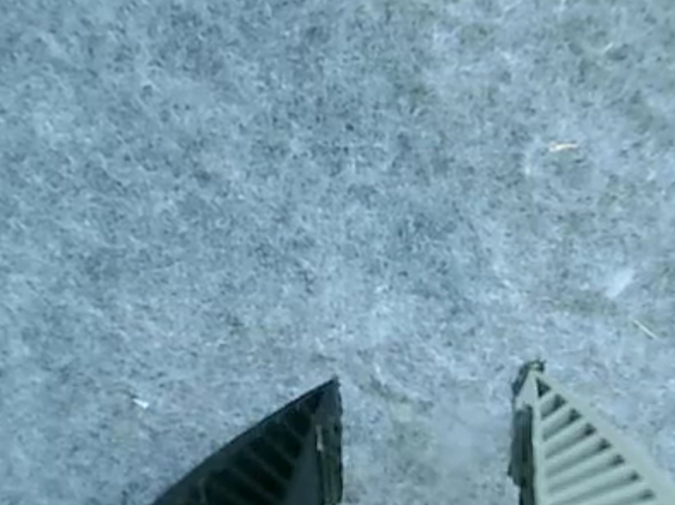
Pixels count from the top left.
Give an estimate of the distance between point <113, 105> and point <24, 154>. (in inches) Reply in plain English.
The distance of point <113, 105> from point <24, 154> is about 0.7 in.

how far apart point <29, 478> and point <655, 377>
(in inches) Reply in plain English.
Going straight from point <29, 478> to point <655, 377> covers 4.8 in.

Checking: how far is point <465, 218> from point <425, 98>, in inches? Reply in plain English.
The straight-line distance between point <465, 218> and point <425, 98> is 0.9 in.

